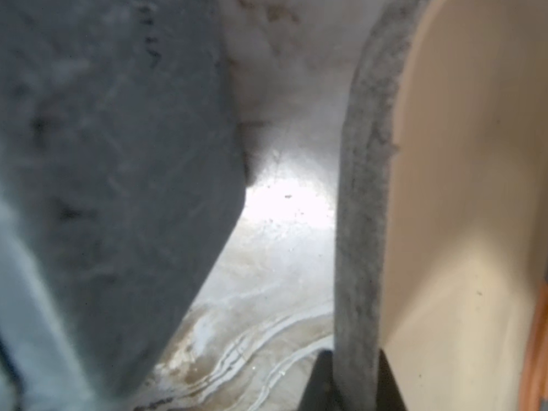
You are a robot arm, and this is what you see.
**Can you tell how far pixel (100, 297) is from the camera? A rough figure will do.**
Maybe 6 centimetres.

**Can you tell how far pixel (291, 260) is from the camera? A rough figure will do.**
Maybe 13 centimetres.

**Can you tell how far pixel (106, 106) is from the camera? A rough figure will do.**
Maybe 6 centimetres.

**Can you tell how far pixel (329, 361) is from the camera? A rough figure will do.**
Maybe 9 centimetres.

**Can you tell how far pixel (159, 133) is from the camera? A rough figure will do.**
Maybe 7 centimetres.

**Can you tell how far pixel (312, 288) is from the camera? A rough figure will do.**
Maybe 14 centimetres.

